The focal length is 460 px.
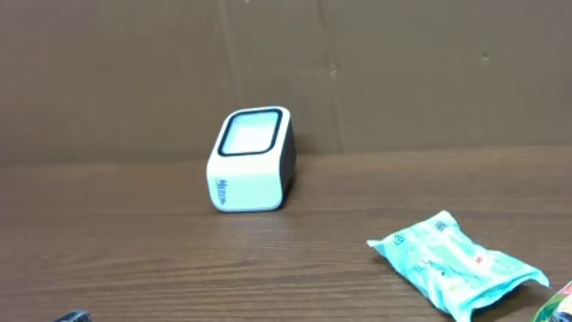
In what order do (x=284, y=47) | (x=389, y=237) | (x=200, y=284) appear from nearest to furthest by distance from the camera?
(x=389, y=237) < (x=200, y=284) < (x=284, y=47)

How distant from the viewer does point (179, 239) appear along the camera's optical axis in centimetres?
52.2

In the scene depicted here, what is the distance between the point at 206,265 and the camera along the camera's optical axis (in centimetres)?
46.4

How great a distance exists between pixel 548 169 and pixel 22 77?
833mm

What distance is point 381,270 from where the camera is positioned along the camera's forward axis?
1.325 ft

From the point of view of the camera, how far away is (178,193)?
0.638 meters

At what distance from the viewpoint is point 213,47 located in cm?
66.8

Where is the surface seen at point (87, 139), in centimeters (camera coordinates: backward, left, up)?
(-82.8, 34.5, 3.7)

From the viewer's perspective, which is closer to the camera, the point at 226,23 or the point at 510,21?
the point at 510,21

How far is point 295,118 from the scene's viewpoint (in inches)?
26.37

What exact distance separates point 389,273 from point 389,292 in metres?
0.026

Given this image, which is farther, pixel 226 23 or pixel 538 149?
pixel 226 23

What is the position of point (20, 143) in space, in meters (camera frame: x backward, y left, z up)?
(-0.898, 0.498, 0.031)

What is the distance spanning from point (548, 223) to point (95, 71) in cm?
68.1

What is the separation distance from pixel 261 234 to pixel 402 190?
0.169 meters

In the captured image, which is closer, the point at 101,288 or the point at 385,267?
the point at 385,267

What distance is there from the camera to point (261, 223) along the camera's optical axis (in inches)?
20.46

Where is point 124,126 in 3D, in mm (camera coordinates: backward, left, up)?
(-786, 268, 56)

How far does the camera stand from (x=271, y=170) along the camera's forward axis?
0.520 meters

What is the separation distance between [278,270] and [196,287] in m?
0.078

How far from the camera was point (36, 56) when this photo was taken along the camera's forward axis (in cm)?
79.1

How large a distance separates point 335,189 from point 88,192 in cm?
38.3

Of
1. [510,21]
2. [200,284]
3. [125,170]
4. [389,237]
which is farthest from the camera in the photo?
[125,170]
